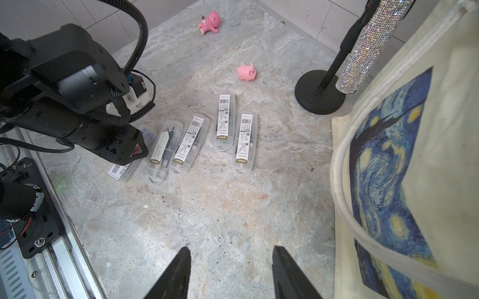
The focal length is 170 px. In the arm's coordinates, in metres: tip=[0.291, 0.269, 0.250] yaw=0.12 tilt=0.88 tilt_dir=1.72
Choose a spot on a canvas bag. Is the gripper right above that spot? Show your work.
Canvas bag: pixel (415, 155)
Spot straight below the gripper: (237, 242)
Offset right in the picture ≈ 0.162 m
Offset up in the picture ≈ 0.071 m
Picture right, in the arm's axes = (cos(yaw), sin(yaw)) = (cos(0.12), sin(0.12)) = (0.993, 0.120)
Picture up, in the arm's axes = (-sin(yaw), cos(yaw)) = (-0.120, 0.993)
Move = offset right × picture right + offset up × picture up = 0.162 × (0.993, 0.120) + 0.071 × (-0.120, 0.993) = (0.152, 0.090) m
New position = tip + move = (0.291, 0.269) + (0.152, 0.090) = (0.443, 0.359) m
Distance to move = √(0.152² + 0.090²) = 0.177 m
Lined up (within 0.02 m)? 0.177 ≥ 0.02, so no
